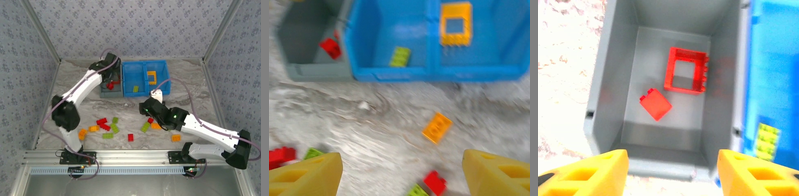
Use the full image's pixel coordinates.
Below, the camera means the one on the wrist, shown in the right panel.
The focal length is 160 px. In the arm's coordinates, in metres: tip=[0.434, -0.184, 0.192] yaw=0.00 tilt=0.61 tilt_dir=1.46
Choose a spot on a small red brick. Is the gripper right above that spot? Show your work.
Small red brick: at (655, 104)
Spot straight below the gripper: (664, 136)
Offset right in the image ≈ -0.015 m
Offset up in the image ≈ 0.048 m
Image right, in the arm's axes = (cos(yaw), sin(yaw)) = (cos(0.00), sin(0.00)) = (1.000, 0.000)
Image up, in the arm's axes = (-sin(yaw), cos(yaw)) = (0.000, 1.000)
Move = offset right * image right + offset up * image up = -0.015 * (1.000, 0.000) + 0.048 * (0.000, 1.000) = (-0.015, 0.048) m
Target = tip + move = (0.434, -0.184) + (-0.015, 0.048) = (0.419, -0.136) m
Distance to move = sqrt((-0.015)^2 + 0.048^2) = 0.050 m
Lined up (within 0.02 m)? 0.050 >= 0.02, so no
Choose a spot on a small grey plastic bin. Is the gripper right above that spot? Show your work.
Small grey plastic bin: at (611, 81)
Spot straight below the gripper: (664, 136)
Offset right in the image ≈ -0.063 m
Offset up in the image ≈ 0.067 m
Image right, in the arm's axes = (cos(yaw), sin(yaw)) = (cos(0.00), sin(0.00)) = (1.000, 0.000)
Image up, in the arm's axes = (-sin(yaw), cos(yaw)) = (0.000, 1.000)
Move = offset right * image right + offset up * image up = -0.063 * (1.000, 0.000) + 0.067 * (0.000, 1.000) = (-0.063, 0.067) m
Target = tip + move = (0.434, -0.184) + (-0.063, 0.067) = (0.371, -0.117) m
Distance to move = sqrt((-0.063)^2 + 0.067^2) = 0.092 m
Lined up (within 0.02 m)? 0.092 >= 0.02, so no
